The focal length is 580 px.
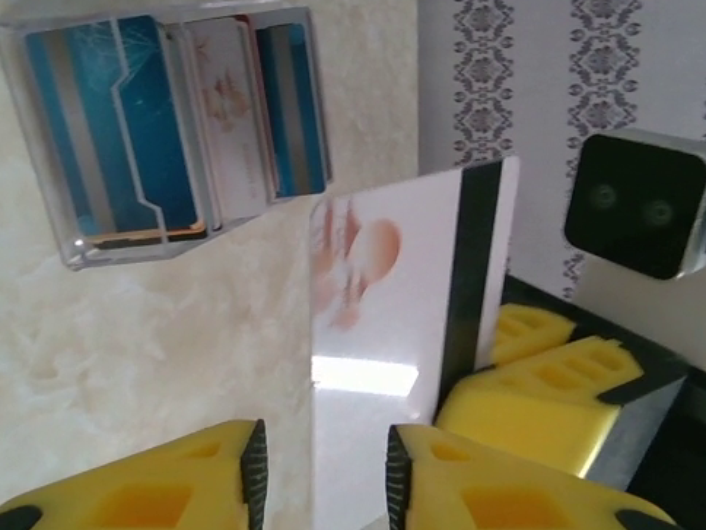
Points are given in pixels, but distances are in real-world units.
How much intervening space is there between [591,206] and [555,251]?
53.3 centimetres

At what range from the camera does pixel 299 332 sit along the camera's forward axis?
45.8 centimetres

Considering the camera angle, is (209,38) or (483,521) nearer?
(483,521)

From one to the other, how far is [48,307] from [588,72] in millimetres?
615

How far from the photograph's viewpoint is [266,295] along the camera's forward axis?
0.409 m

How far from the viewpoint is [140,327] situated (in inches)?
11.66

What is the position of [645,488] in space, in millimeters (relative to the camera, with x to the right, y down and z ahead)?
(89, 68, 182)

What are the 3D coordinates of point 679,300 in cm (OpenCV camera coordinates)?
(10.3, 1.1, 18.7)

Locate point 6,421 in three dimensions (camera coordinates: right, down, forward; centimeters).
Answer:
(-14.3, 6.4, 23.0)

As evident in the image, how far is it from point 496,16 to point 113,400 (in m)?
0.609

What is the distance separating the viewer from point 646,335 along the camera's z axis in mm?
194

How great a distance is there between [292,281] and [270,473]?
14.4 cm

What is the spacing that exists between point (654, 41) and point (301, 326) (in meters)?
0.491

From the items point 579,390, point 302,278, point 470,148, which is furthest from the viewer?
point 470,148

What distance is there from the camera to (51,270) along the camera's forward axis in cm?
24.4

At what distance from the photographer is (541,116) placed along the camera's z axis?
0.678 metres

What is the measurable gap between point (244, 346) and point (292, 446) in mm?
116

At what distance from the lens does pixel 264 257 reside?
15.89 inches

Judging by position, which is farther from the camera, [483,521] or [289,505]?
[289,505]

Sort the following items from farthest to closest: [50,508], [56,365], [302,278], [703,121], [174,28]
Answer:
[703,121] → [302,278] → [56,365] → [174,28] → [50,508]

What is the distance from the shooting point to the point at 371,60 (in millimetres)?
559

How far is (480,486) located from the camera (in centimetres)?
7.2

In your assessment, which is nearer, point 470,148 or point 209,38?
point 209,38
